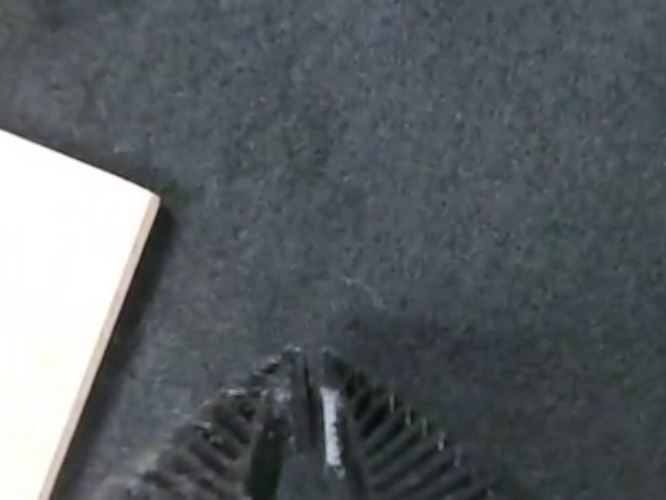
### How much deeper does the surface at (232, 234) sit in the image than the surface at (468, 494), in cm? Round it. Just the number.
4

### Find the distance between the surface at (262, 410) and the camera. Report lengths in cm. Round it. Just the number.
11

### i need the depth for the surface at (631, 443)
Report lengths in cm. Round it. Just the number.
14

### I want to know how far the surface at (86, 188) is from the camera. Report lengths in cm. Round it. Just the number.
13

### Distance of the surface at (574, 442) from the lens, in cm? Round it. Just the number.
14

### How far would I have to move to get from the surface at (86, 188) to the surface at (574, 442) in a straight line, in cm? Round it. Just the number.
10

### What distance separates the surface at (367, 53) from the surface at (468, 494), in cm? Round it. Just the number.
8

